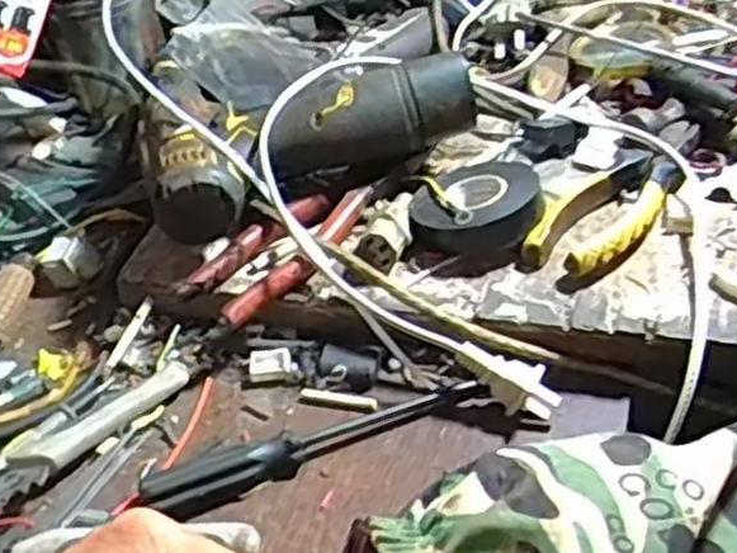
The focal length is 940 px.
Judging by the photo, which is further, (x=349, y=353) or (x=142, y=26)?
(x=142, y=26)

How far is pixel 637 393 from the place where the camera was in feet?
1.58

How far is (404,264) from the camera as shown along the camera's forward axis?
528 mm

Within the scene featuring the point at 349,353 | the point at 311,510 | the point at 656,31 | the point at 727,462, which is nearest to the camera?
the point at 727,462

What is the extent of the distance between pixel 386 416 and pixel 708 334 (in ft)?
0.54

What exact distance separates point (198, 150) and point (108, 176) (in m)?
0.16

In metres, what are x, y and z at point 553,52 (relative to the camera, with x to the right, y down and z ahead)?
(0.133, -0.161, 0.678)

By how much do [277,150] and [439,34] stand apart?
23.3cm

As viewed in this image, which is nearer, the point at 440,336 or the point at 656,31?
the point at 440,336

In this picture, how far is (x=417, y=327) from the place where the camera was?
1.570 feet

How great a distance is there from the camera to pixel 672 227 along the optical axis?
0.53 m

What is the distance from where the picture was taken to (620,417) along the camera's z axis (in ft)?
1.58

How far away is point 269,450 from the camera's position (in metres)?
0.45

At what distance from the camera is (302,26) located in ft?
2.49

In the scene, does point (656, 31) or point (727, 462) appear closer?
point (727, 462)

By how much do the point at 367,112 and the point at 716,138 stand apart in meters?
0.22

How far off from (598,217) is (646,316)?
86mm

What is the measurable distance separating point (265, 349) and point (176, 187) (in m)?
0.10

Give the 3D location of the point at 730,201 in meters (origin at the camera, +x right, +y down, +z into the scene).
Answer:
(0.211, -0.044, 0.552)

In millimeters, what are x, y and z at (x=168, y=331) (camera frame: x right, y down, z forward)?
(-114, 31, 538)

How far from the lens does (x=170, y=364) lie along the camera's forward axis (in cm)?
50.4

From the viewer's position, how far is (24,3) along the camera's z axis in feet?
2.13

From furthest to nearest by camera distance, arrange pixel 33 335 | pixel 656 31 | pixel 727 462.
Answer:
pixel 656 31 → pixel 33 335 → pixel 727 462
